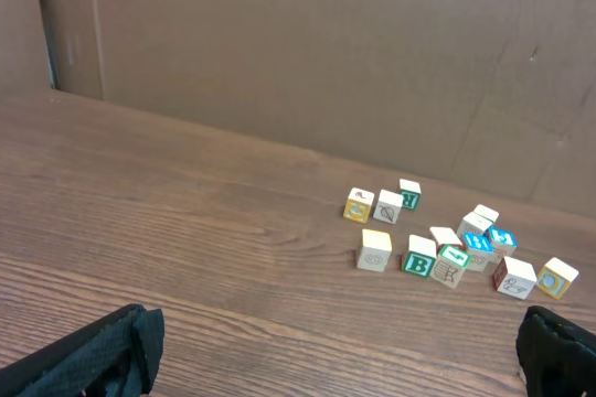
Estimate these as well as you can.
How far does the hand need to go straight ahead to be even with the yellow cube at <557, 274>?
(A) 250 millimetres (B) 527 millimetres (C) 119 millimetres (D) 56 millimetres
A
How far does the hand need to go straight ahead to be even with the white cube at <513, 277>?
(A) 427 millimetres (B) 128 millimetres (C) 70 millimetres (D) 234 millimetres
D
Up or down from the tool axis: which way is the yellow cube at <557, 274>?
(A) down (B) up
A
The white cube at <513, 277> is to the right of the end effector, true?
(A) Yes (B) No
A
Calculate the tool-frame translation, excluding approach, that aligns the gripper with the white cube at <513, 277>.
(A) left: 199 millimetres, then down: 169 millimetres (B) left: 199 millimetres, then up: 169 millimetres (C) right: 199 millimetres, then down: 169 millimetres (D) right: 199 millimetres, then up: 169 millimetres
C
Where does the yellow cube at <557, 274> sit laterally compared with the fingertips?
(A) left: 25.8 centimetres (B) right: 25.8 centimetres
B
